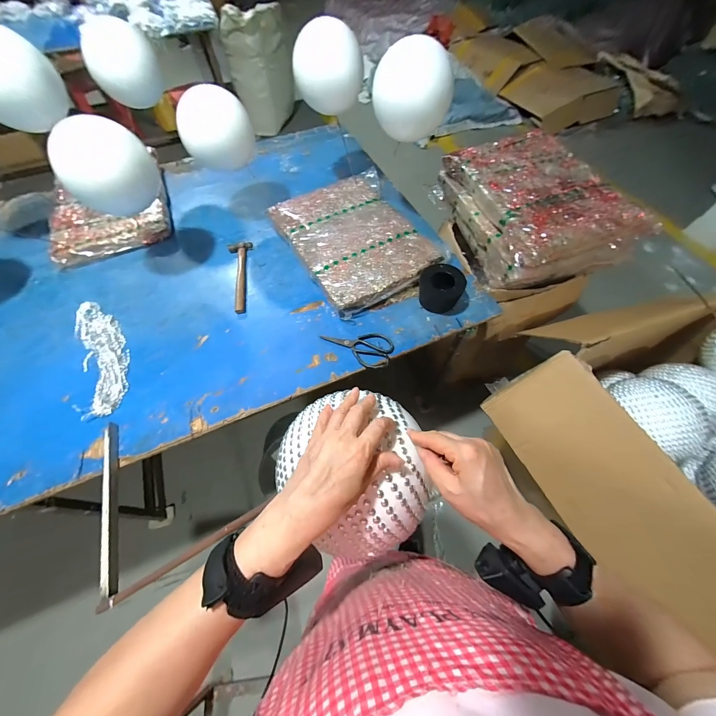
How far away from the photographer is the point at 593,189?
0.883 m

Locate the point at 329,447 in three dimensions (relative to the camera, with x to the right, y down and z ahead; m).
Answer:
(-0.026, 0.083, 0.278)

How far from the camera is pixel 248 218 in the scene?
1.061 meters

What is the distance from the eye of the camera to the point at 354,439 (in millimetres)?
281

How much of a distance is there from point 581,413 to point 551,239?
0.447 metres

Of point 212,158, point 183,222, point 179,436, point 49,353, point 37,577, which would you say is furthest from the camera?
point 37,577

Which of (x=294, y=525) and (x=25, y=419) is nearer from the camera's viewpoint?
(x=294, y=525)

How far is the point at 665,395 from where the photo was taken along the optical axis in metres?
0.684

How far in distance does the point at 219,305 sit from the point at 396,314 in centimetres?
49.9

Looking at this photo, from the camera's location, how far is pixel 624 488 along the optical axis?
0.681 metres

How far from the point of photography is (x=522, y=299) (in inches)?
36.24

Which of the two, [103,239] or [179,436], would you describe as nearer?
[179,436]

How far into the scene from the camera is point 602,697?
18.3cm

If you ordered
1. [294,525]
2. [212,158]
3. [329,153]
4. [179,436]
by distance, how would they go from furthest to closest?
[329,153]
[212,158]
[179,436]
[294,525]

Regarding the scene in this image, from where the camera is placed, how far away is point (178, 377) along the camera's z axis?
0.744 metres

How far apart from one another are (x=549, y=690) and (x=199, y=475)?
4.513 feet

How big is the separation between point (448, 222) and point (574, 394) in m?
0.706

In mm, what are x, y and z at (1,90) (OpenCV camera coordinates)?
(-873, -655, 736)

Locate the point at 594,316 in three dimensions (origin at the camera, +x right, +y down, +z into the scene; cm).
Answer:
(81.7, -14.5, 104.0)

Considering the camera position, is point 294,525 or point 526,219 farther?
point 526,219

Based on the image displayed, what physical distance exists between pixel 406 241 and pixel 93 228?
1001mm

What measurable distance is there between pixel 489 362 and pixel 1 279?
1.984 metres

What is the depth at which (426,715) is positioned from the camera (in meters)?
0.172
